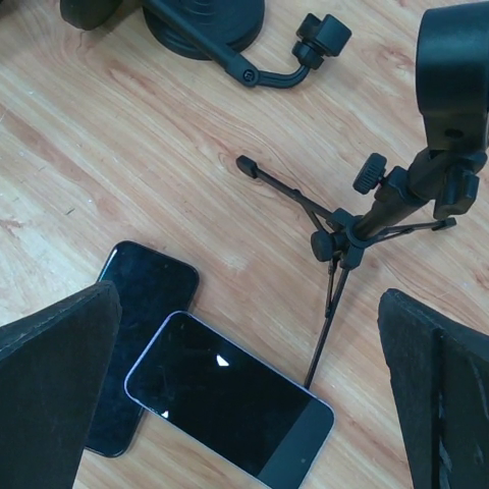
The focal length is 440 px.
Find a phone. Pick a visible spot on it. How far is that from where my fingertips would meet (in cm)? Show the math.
Where the fingertips would meet: pixel (247, 295), depth ≈ 14.9 cm
Phone: pixel (201, 382), depth ≈ 31.5 cm
Ahead = object depth - fingertip depth = 31.5 - 14.9 = 16.6 cm
Right of the fingertips ≈ -4.0 cm
Down from the fingertips ≈ 8.3 cm
Straight-line distance = √(ahead² + right² + down²) = √(16.6² + (-4.0)² + 8.3²) = 19.0 cm
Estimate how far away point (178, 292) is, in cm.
33.2
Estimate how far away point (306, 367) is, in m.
0.342
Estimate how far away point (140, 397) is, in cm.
30.7
